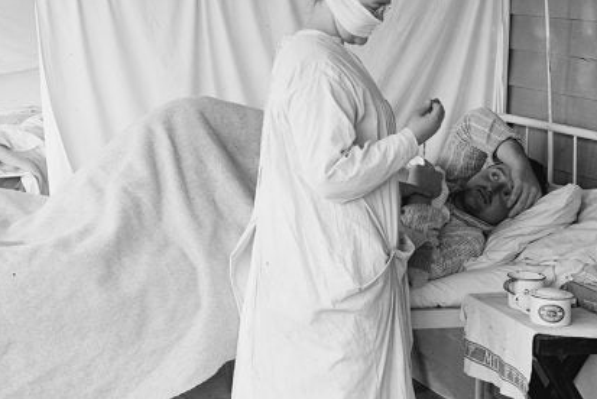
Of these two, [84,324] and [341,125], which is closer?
[341,125]

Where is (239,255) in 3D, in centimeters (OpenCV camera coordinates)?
(-15, 14, 298)

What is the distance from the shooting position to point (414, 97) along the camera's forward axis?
165 inches

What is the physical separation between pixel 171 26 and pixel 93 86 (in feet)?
1.12

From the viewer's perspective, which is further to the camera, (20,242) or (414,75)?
(414,75)

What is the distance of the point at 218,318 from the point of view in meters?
3.19

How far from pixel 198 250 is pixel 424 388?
1497 millimetres

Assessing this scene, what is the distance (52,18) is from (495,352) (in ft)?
6.17

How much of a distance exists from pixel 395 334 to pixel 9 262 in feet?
3.53

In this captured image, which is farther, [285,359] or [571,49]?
[571,49]

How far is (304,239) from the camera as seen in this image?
8.80ft

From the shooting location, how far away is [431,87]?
4206mm

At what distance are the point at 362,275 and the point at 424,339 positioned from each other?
1910mm

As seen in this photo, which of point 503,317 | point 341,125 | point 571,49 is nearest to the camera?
point 341,125

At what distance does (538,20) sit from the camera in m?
3.98

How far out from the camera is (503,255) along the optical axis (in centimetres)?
352

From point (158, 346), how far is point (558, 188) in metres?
1.36

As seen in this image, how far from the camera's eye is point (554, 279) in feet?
11.0

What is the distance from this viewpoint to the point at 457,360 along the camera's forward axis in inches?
169

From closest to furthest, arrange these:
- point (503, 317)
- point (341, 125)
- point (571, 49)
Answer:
point (341, 125), point (503, 317), point (571, 49)

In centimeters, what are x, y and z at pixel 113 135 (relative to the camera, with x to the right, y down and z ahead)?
(-62, -22, 403)

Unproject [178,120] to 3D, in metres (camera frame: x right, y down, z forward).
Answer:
(-0.36, -0.23, 3.56)

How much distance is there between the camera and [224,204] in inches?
136
